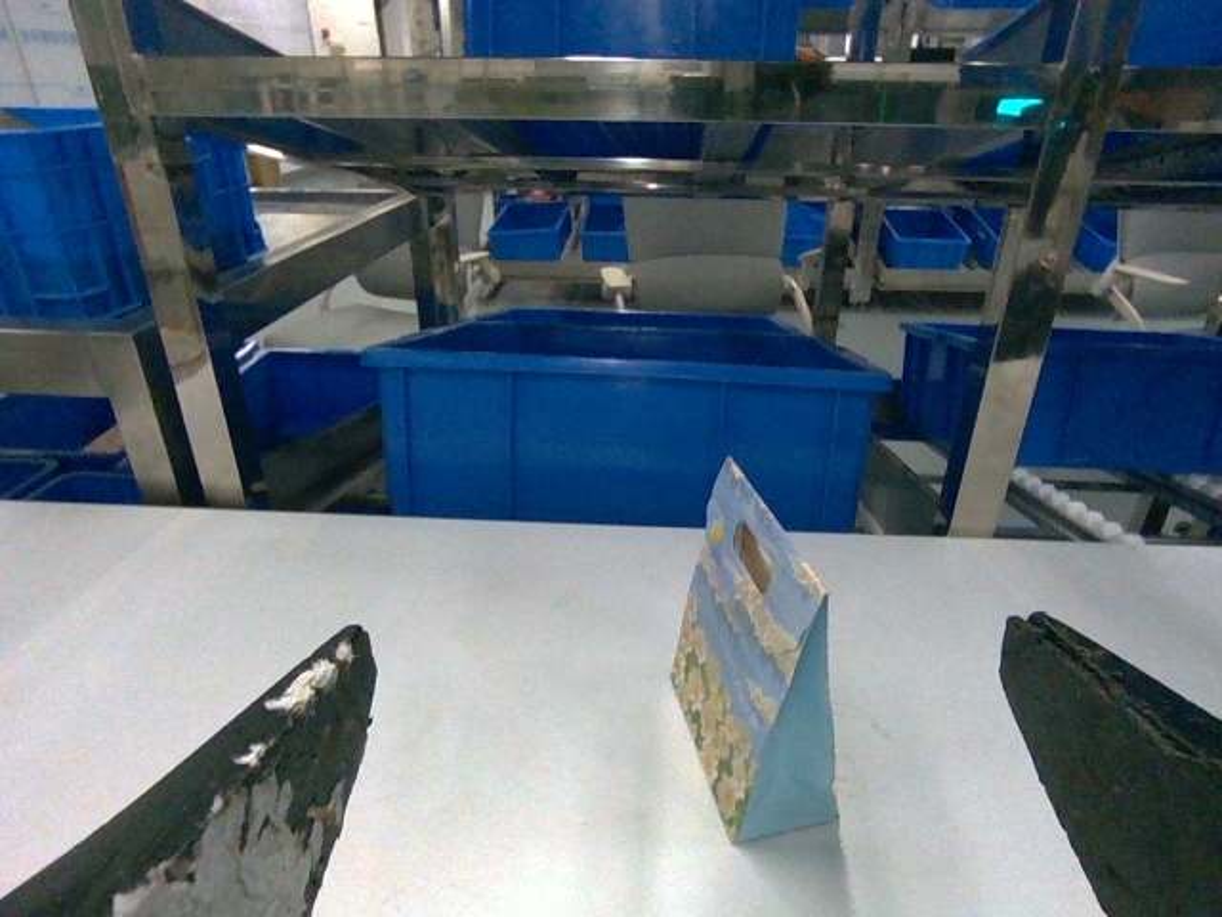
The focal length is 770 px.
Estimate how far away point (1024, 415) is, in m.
0.596
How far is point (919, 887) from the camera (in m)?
0.359
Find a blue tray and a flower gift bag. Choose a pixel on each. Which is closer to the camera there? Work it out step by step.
Blue tray: pixel (545, 421), depth ≈ 69.7 cm
Flower gift bag: pixel (749, 673), depth ≈ 37.1 cm
Compare the depths: 37.1 < 69.7
Closer: flower gift bag
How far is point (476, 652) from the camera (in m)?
0.509
